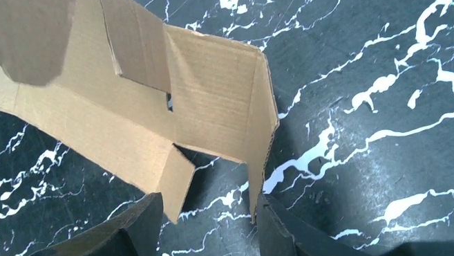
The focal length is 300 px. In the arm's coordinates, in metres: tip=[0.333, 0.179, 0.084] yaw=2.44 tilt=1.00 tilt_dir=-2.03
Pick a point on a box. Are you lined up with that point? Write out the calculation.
Box: at (64, 91)
Where the gripper would land, going straight down: (244, 195)
Gap right in the image ~ -0.152 m
Gap up in the image ~ 0.089 m
Image right, in the arm's axes = (cos(yaw), sin(yaw)) = (cos(2.44), sin(2.44)) = (-0.764, 0.645)
Image up, in the arm's axes = (-sin(yaw), cos(yaw)) = (-0.645, -0.764)
Move = gap right * image right + gap up * image up = -0.152 * (-0.764, 0.645) + 0.089 * (-0.645, -0.764) = (0.059, -0.166) m
Goal = tip + move = (0.333, 0.179) + (0.059, -0.166) = (0.392, 0.013) m
Length of the move = sqrt(0.059**2 + (-0.166)**2) = 0.176 m
Lined up (within 0.02 m)? 0.176 >= 0.02, so no
